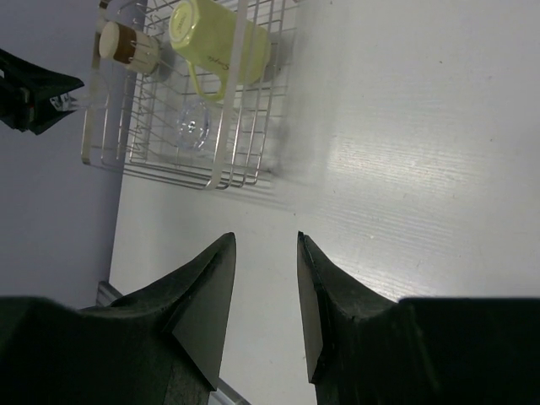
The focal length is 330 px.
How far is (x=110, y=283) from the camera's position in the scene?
77.3 centimetres

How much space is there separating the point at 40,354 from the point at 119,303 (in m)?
0.041

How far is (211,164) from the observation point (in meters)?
0.549

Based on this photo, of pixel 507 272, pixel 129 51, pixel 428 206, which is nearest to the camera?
pixel 507 272

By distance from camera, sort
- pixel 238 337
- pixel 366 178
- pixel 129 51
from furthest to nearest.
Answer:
pixel 129 51 > pixel 238 337 > pixel 366 178

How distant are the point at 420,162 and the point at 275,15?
30.4 cm

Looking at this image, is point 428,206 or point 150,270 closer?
point 428,206

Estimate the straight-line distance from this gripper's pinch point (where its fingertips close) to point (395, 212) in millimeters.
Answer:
236

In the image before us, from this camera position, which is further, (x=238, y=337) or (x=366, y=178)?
(x=238, y=337)

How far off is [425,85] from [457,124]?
0.173 ft

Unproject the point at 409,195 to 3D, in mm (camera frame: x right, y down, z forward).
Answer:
(136, -6, 338)

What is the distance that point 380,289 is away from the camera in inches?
13.90

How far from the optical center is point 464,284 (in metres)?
0.302

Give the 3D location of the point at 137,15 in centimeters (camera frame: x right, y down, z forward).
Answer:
(-31.6, -41.9, 74.3)

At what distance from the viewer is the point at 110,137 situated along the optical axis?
2.476ft

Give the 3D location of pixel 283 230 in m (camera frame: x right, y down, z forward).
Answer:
(0.010, 0.040, 0.442)

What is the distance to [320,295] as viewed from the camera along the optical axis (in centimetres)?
8.1

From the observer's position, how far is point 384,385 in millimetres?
39

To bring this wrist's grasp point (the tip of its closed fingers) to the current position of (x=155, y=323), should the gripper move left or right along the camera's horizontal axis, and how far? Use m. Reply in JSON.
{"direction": "left", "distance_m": 0.016}

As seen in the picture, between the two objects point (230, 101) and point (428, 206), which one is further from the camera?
point (230, 101)

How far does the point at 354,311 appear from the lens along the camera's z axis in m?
0.039

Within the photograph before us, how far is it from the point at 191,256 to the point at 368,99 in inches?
15.01

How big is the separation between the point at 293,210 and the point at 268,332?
171 mm

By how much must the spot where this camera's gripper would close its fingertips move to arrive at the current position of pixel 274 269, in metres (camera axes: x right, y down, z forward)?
(0.003, 0.075, 0.301)

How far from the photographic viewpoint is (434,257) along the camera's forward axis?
0.320 meters

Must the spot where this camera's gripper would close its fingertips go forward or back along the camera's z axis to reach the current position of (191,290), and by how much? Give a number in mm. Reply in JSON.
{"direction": "back", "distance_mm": 65}
